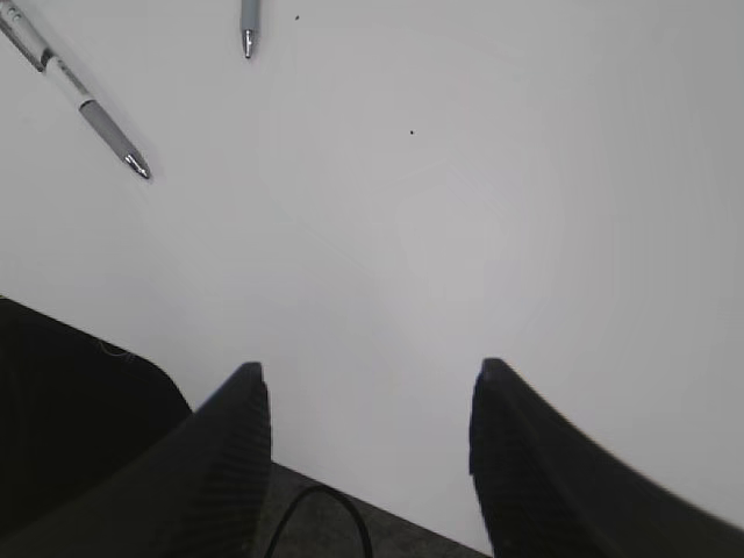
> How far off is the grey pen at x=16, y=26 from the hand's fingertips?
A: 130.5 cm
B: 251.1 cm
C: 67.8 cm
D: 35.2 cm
D
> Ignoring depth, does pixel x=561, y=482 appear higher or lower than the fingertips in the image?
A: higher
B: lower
B
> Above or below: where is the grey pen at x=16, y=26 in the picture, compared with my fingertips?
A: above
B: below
A
